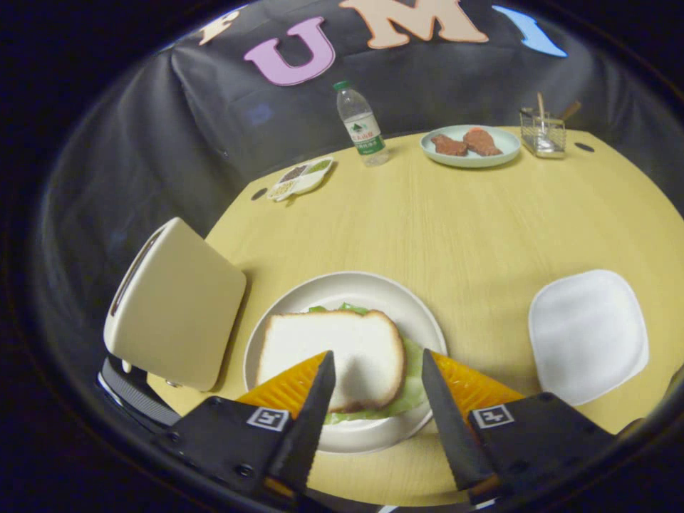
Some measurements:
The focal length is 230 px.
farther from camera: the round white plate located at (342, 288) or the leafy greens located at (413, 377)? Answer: The round white plate is deeper.
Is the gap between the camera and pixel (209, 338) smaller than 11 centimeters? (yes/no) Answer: No
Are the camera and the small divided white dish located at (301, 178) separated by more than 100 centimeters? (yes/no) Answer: No
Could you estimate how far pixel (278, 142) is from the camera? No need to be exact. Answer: 78 centimeters from the camera.
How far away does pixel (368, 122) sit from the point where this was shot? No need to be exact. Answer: Looks like 40 centimeters.
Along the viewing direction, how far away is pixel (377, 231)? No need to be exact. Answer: Approximately 32 centimeters.
